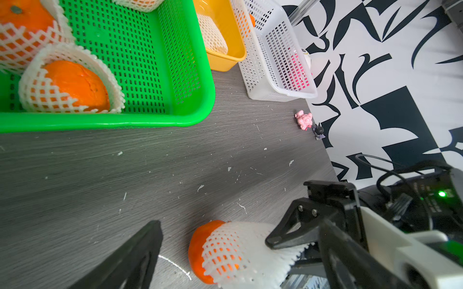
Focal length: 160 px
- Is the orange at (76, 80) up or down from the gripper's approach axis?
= up
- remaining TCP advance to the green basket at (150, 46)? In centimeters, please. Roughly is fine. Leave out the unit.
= 29
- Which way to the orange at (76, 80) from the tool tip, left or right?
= left
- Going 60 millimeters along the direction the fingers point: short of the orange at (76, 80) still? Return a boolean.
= true
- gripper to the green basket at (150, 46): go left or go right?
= left
